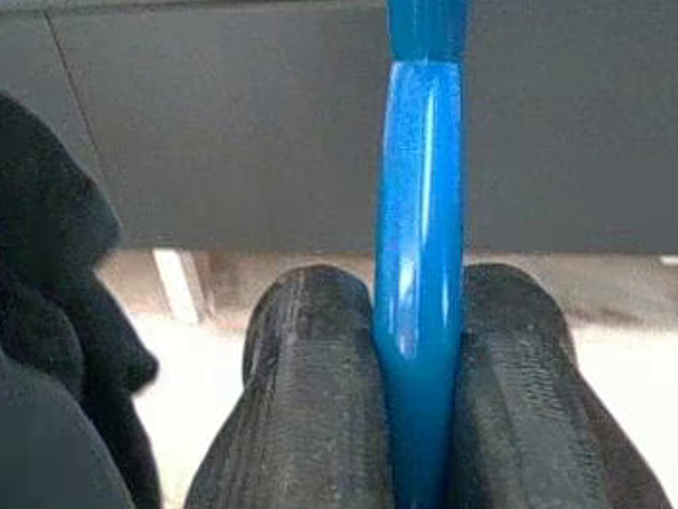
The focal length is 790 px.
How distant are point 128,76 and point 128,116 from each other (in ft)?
0.163

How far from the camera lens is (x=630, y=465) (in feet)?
0.208

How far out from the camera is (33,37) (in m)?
0.837

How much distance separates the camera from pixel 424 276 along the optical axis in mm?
77

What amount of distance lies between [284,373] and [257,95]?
31.05 inches

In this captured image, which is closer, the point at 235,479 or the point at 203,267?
the point at 235,479

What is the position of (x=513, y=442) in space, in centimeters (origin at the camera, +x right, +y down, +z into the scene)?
(1.4, 1.5, 6.4)

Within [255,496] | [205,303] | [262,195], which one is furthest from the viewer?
[205,303]

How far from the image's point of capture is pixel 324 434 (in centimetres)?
6.3

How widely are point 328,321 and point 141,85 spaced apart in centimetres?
82.4

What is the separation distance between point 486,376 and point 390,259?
0.050 ft

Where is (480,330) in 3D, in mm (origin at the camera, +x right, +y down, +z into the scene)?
(14, 8, 80)

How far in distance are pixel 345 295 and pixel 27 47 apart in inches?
33.86

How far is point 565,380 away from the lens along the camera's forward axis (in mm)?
71

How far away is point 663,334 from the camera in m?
1.077

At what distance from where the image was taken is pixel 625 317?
111.0 centimetres

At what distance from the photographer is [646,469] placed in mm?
64

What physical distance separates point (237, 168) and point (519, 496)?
0.854 m

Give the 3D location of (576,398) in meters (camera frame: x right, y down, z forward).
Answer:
(0.021, 0.013, 0.069)

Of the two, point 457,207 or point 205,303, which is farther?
point 205,303

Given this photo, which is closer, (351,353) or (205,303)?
(351,353)

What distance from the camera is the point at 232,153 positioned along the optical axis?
0.885 metres

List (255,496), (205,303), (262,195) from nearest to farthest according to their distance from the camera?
(255,496)
(262,195)
(205,303)
